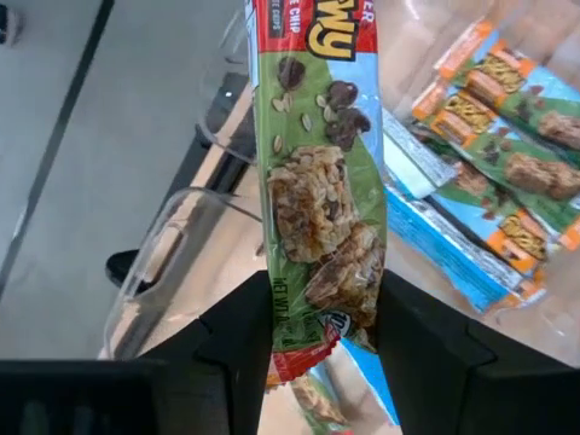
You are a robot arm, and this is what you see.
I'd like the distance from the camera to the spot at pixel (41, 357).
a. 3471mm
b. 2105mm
b
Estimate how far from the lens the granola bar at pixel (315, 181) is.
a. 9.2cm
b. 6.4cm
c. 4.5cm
a
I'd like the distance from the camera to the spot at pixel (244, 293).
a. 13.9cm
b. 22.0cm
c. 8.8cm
c
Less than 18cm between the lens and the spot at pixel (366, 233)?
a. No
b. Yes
b
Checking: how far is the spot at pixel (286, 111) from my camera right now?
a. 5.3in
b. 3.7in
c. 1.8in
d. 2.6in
b
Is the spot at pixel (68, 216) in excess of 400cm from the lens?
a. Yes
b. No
b
